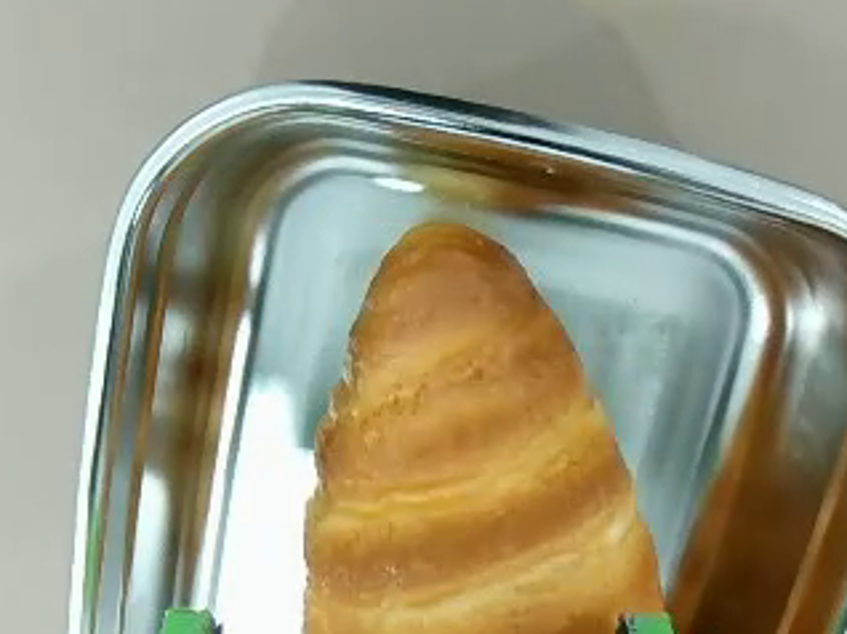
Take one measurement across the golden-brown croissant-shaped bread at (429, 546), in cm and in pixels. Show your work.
Physical span ≈ 6.2 cm
Edges: (307, 530), (656, 578)
Apparent span = √((656 - 307)² + (578 - 530)²) = 352 px
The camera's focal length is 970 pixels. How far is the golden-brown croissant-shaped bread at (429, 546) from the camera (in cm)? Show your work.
Depth = focal length · physical span / apparent span = 970 · 6.2 / 352 = 17.1 cm
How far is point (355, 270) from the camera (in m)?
0.187
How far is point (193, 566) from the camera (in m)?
0.200
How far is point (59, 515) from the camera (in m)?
0.204
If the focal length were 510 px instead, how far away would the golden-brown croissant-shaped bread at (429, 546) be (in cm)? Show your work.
Depth = focal length · physical span / apparent span = 510 · 6.2 / 352 = 9.0 cm
